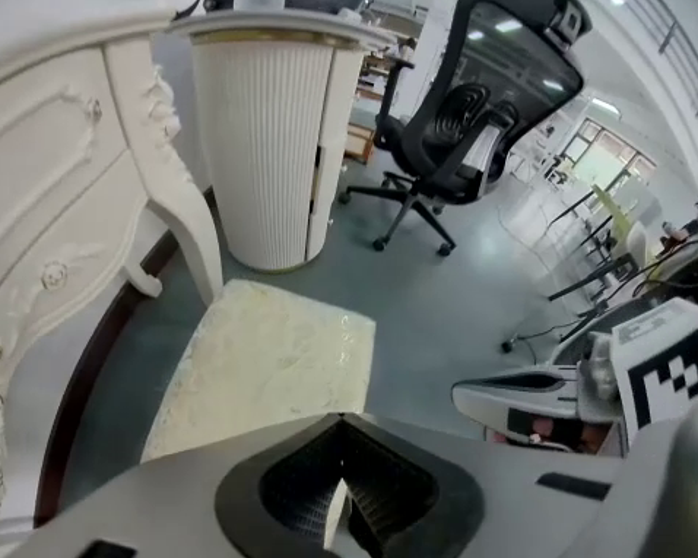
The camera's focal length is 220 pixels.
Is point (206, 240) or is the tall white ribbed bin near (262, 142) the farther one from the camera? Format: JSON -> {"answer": "tall white ribbed bin near (262, 142)"}
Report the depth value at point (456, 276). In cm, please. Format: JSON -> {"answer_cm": 108.8}
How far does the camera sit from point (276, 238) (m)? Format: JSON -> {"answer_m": 0.709}
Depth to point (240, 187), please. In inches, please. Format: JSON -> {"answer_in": 21.8}
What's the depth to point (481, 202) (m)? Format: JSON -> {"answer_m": 1.738}
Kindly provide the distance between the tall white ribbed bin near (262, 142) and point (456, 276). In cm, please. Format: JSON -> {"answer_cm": 102.1}
